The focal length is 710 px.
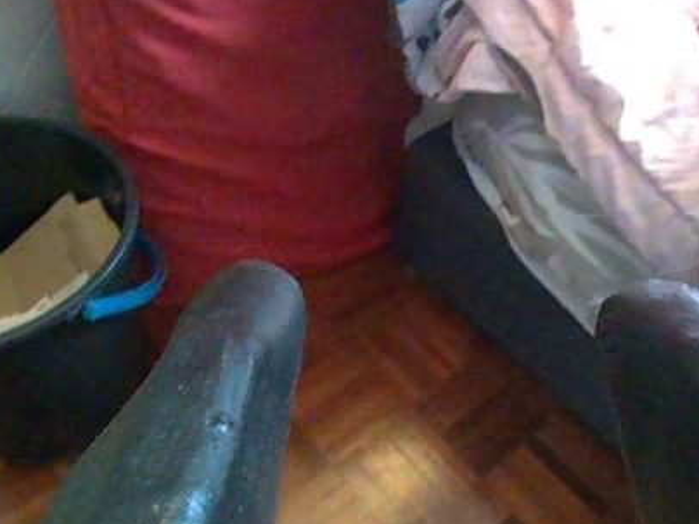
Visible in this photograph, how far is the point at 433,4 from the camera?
2.263 ft

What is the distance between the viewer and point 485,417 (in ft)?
2.87

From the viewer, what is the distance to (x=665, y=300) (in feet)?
0.29

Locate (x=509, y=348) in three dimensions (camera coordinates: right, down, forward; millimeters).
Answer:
(205, 111, 884)

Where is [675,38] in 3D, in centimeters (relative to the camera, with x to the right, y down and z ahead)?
(30.3, -20.8, 62.6)

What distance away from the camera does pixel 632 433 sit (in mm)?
89

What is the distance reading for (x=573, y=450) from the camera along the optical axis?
2.803 ft

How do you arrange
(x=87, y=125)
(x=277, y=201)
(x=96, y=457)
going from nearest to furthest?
(x=96, y=457) → (x=87, y=125) → (x=277, y=201)

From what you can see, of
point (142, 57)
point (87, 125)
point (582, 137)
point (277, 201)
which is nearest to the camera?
point (582, 137)

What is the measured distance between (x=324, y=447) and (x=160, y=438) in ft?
2.64

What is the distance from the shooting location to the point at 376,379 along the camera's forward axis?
0.90m

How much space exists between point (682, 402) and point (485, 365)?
0.87 meters

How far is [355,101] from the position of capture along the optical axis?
83.3cm

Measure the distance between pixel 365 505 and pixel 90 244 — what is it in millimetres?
427

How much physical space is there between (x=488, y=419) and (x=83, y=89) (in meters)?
0.60

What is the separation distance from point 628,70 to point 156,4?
42.9 centimetres

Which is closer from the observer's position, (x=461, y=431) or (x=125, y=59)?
(x=125, y=59)

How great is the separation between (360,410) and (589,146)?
1.452 feet

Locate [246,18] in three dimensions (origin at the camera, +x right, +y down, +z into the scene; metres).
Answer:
(-0.101, -0.240, 0.697)

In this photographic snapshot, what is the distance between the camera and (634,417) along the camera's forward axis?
0.290 ft

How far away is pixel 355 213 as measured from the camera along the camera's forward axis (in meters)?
0.95

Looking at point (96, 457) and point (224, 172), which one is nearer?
point (96, 457)
